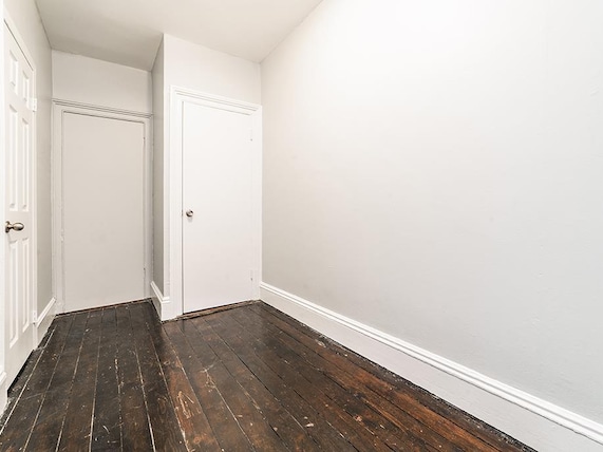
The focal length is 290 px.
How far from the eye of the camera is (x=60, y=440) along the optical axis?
3.99 ft

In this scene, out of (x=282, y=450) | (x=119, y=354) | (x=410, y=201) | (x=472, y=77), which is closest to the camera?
(x=282, y=450)

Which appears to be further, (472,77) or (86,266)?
(86,266)

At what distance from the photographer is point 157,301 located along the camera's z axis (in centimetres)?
280

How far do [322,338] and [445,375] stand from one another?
3.08 ft

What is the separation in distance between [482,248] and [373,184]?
2.41ft

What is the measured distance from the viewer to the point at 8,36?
61.5 inches

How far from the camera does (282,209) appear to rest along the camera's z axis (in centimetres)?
277

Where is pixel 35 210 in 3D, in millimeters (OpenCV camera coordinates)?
(-1994, -115, 2116)

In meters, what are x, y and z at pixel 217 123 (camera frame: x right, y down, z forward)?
(-0.84, -1.02, 2.85)

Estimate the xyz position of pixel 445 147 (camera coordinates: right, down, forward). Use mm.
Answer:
(734, -404, 1504)

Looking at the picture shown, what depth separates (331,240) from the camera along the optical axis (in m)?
2.22

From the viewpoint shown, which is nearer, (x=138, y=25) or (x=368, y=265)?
(x=368, y=265)

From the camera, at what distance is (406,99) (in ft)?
5.49

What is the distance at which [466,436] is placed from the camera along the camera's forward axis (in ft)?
4.16

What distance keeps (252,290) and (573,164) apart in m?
2.70

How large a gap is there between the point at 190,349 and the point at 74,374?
0.67 m

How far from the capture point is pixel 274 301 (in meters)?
2.91

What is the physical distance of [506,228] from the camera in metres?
1.30

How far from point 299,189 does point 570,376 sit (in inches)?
77.4

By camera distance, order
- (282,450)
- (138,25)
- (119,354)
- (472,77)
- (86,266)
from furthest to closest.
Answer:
(86,266), (138,25), (119,354), (472,77), (282,450)

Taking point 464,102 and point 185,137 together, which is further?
point 185,137

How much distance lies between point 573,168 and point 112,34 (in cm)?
340
